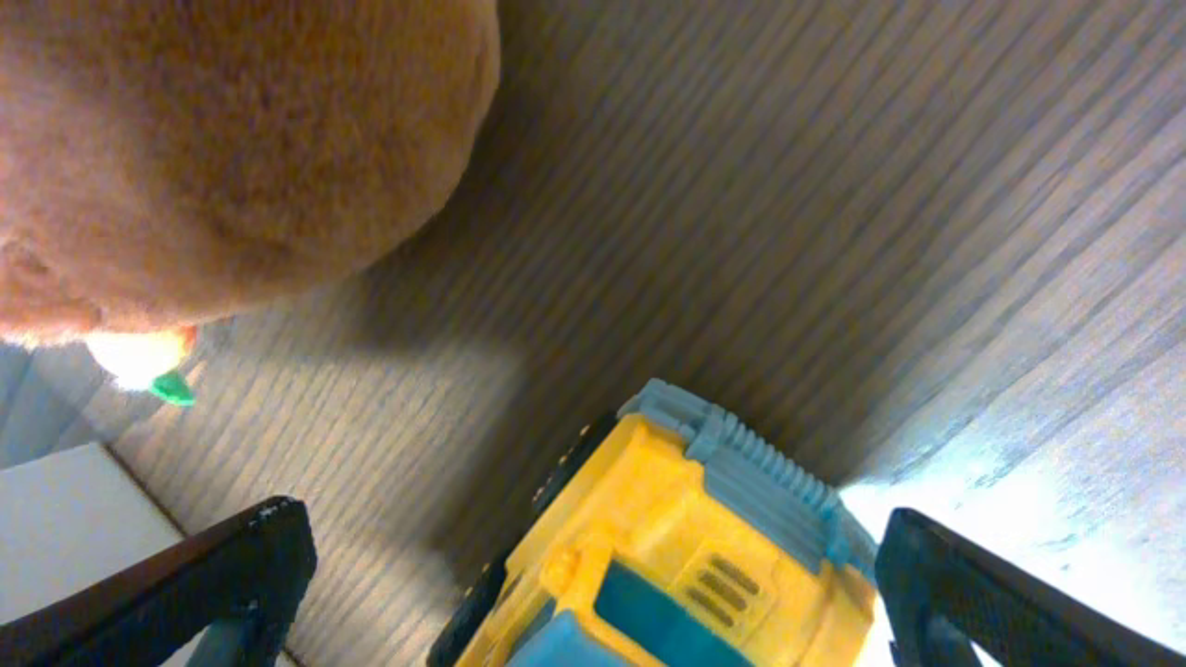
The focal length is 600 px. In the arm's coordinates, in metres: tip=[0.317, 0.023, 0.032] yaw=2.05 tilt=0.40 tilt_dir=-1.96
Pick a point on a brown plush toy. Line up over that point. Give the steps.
Brown plush toy: at (236, 132)
Where the gripper would land: (597, 533)
Error right in the image ≈ -0.047 m
Error up in the image ≈ 0.064 m
Image right, in the arm's axes = (cos(yaw), sin(yaw)) = (cos(2.05), sin(2.05)) = (-0.461, 0.887)
Image up, in the arm's axes = (-sin(yaw), cos(yaw)) = (-0.887, -0.461)
Move = error right × image right + error up × image up = -0.047 × (-0.461, 0.887) + 0.064 × (-0.887, -0.461) = (-0.035, -0.071) m
Target = tip + move = (0.317, 0.023) + (-0.035, -0.071) = (0.282, -0.048) m
Length of the move = √((-0.035)² + (-0.071)²) = 0.079 m
Lined up to begin with (within 0.02 m)? 0.079 ≥ 0.02, so no
